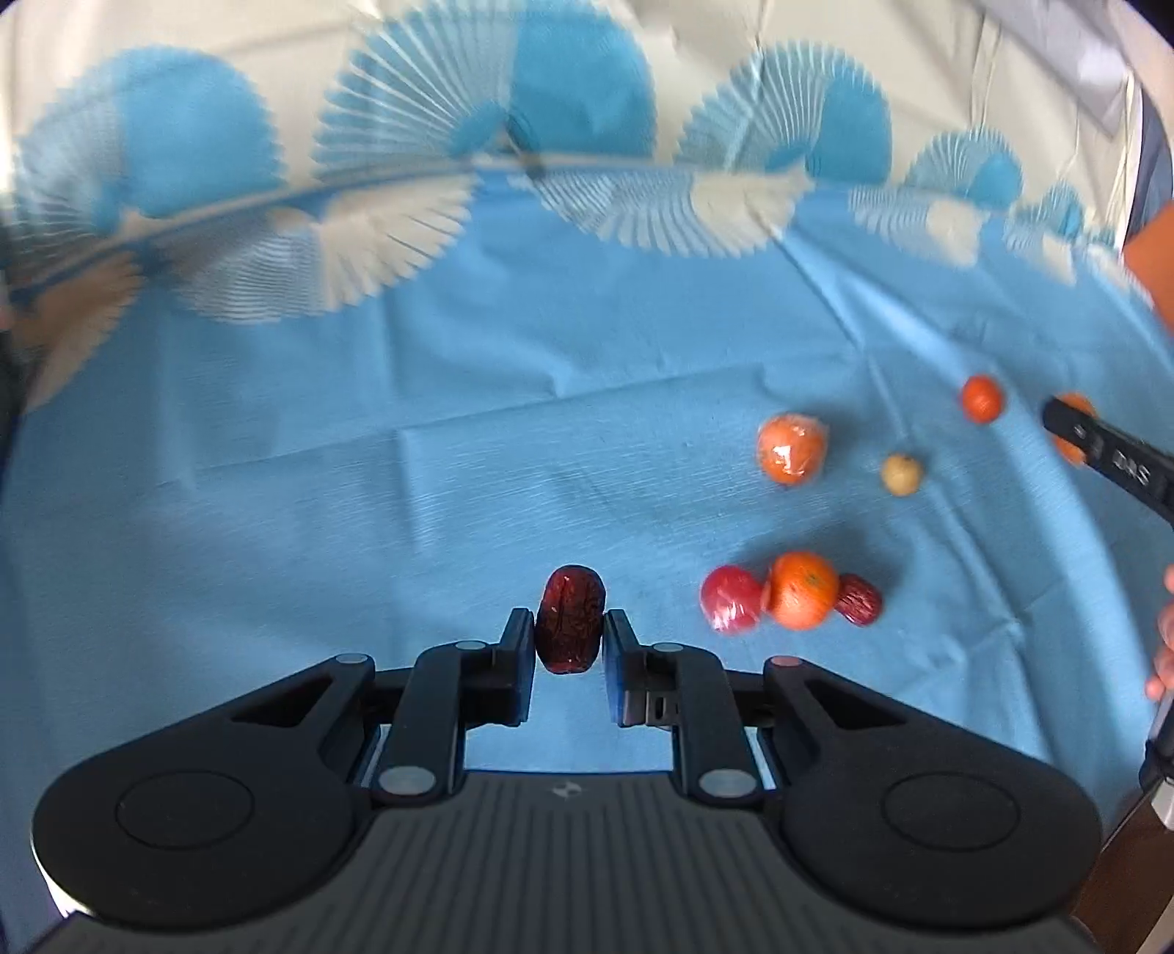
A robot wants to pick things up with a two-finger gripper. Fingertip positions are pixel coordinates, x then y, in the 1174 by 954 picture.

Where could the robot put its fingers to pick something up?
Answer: [[756, 541], [770, 652]]

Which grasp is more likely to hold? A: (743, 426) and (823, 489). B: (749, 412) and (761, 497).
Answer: A

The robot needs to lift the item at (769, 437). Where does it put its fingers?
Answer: [[742, 424], [825, 491]]

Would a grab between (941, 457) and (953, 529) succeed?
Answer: No

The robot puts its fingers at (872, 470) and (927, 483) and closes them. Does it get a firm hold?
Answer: Yes

